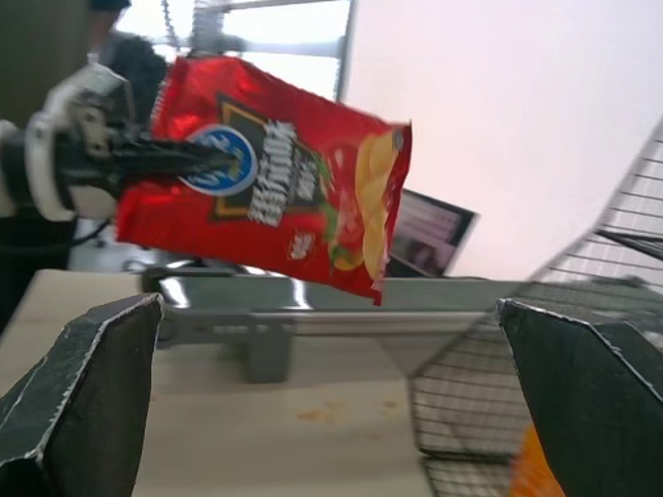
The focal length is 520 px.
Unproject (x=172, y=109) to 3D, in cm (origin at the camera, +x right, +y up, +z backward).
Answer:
(-9.8, 8.6, -31.5)

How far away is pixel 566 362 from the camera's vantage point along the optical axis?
0.09 metres

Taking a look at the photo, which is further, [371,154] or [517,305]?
[371,154]

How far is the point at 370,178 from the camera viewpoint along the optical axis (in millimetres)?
373

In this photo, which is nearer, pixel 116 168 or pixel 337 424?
pixel 116 168

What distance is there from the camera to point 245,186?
329mm

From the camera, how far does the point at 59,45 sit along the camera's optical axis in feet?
3.03

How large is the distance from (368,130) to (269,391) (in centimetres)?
23.8

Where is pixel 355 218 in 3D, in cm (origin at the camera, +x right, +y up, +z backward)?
(1.7, 2.1, -37.4)

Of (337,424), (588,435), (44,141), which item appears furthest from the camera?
(337,424)

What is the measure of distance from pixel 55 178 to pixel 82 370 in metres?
0.28

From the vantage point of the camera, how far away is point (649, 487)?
68 millimetres

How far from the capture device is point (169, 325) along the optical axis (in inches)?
15.95

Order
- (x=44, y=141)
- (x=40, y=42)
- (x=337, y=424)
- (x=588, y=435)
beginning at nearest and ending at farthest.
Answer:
1. (x=588, y=435)
2. (x=44, y=141)
3. (x=337, y=424)
4. (x=40, y=42)

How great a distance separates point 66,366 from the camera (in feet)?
0.22

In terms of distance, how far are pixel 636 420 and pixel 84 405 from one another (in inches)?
2.81

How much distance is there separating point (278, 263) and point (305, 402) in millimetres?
156

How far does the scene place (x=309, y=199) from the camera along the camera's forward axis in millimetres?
350

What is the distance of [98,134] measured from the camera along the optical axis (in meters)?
0.31

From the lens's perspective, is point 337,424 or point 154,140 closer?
point 154,140

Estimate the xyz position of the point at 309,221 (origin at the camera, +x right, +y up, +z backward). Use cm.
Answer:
(-1.5, 1.8, -35.3)

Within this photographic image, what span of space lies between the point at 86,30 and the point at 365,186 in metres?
0.83

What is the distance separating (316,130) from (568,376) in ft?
0.94
